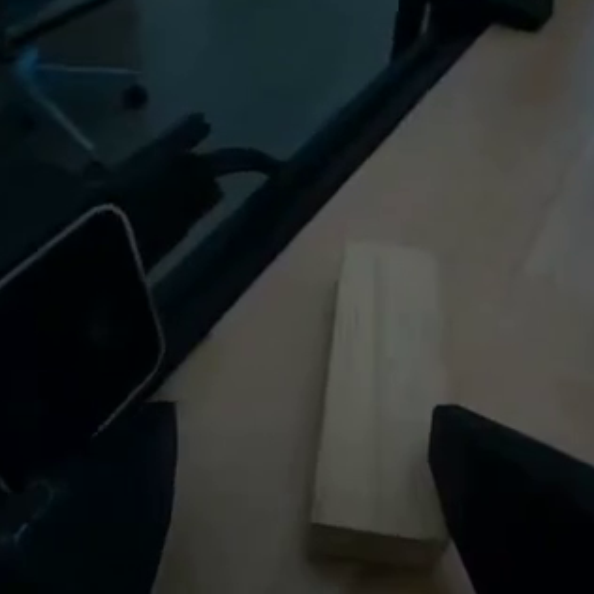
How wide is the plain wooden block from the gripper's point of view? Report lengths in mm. About 22 mm.
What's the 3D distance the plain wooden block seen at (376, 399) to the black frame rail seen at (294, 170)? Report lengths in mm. Estimated: 95 mm.
